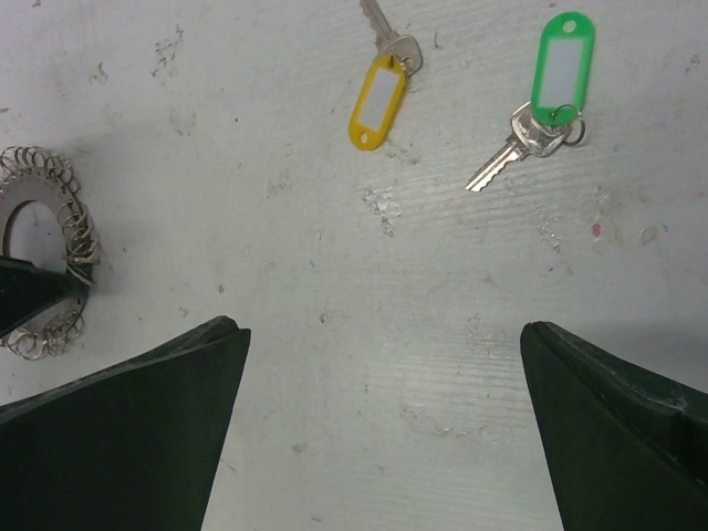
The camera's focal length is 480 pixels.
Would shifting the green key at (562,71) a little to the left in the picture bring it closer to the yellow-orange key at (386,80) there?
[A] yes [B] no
[A]

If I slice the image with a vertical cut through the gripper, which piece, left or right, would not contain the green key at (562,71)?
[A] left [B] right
[A]

